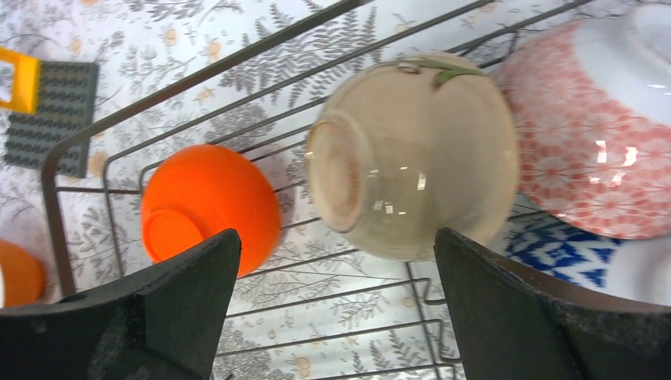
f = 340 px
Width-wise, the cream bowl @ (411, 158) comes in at 103 mm.
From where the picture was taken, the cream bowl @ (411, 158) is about 139 mm away.
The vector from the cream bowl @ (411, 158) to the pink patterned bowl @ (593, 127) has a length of 71 mm.
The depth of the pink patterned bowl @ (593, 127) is 132 mm.
